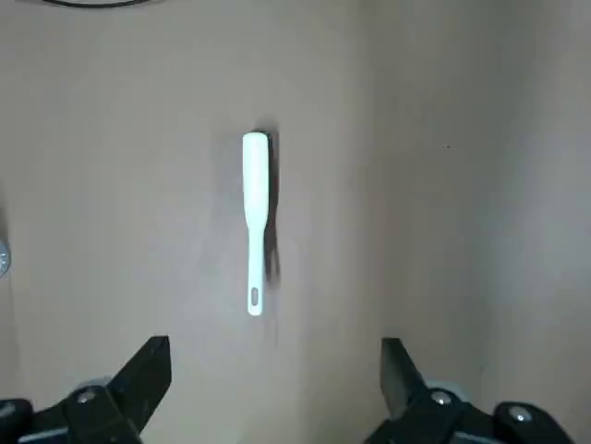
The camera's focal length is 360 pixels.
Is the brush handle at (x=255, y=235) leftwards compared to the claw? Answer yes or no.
Yes
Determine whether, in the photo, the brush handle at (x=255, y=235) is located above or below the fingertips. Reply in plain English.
In the photo, the brush handle at (x=255, y=235) is above the fingertips.
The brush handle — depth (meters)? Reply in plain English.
Around 0.56 m.
